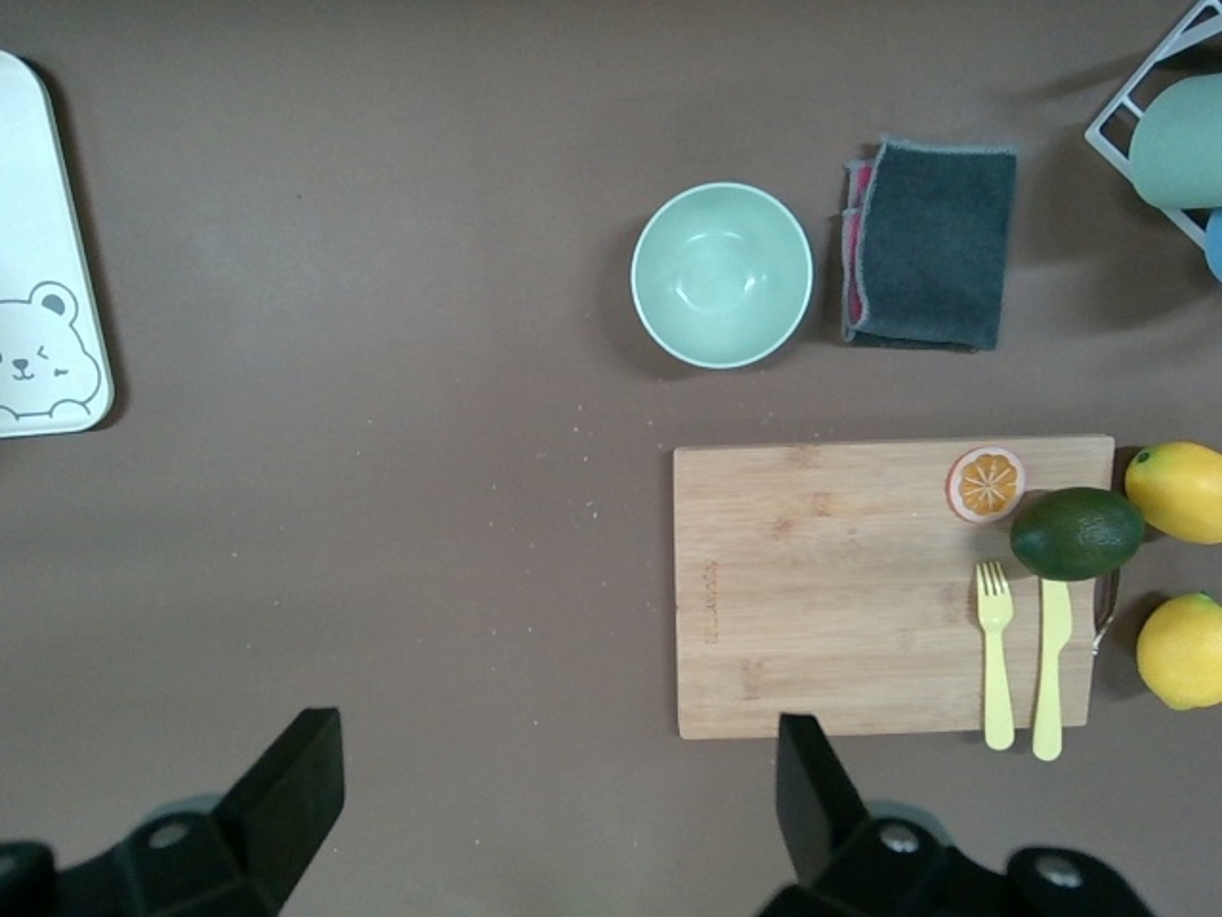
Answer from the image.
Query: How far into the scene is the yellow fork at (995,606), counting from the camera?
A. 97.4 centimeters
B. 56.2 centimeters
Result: B
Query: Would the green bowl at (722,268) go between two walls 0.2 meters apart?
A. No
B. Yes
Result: B
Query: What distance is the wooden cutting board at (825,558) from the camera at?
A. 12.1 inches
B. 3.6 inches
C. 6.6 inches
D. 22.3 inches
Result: D
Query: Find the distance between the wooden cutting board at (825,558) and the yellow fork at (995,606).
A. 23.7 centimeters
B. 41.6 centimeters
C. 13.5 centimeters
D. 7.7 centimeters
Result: C
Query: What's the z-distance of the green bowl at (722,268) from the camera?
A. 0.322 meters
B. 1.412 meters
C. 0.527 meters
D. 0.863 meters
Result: C
